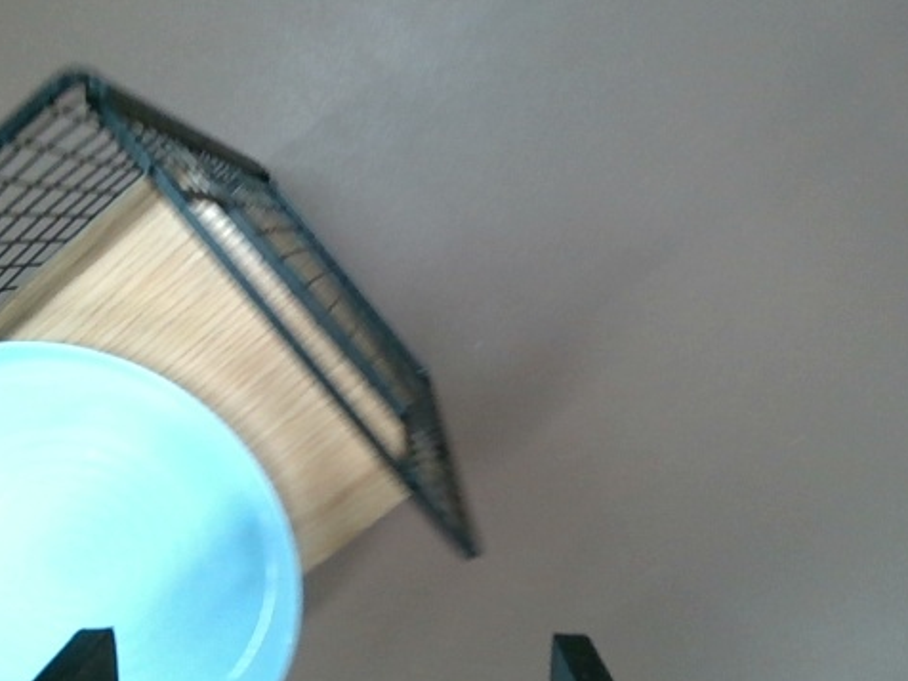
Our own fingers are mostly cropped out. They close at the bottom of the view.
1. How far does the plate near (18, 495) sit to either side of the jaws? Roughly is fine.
13 cm to the left.
